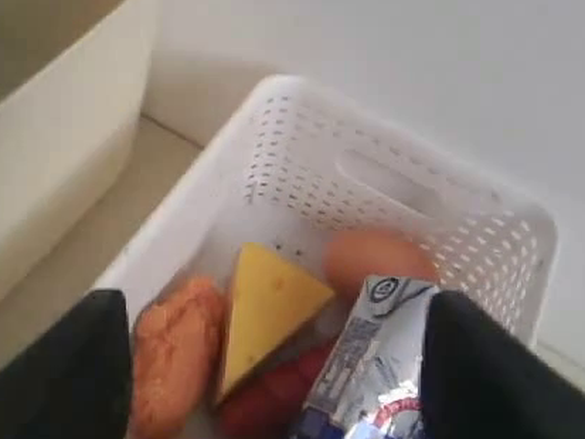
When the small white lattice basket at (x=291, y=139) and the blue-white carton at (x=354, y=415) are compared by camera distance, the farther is the small white lattice basket.
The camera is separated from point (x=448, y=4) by 25.9 cm.
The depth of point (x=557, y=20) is 24.5 cm.
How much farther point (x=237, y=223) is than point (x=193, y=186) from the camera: 9.0 cm.
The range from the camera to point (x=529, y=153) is 29.3 cm.
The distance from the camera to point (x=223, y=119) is 36.7 cm.
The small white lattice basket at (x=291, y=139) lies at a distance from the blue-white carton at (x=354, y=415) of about 13.6 cm.
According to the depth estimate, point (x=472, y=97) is 28.5 cm from the camera.
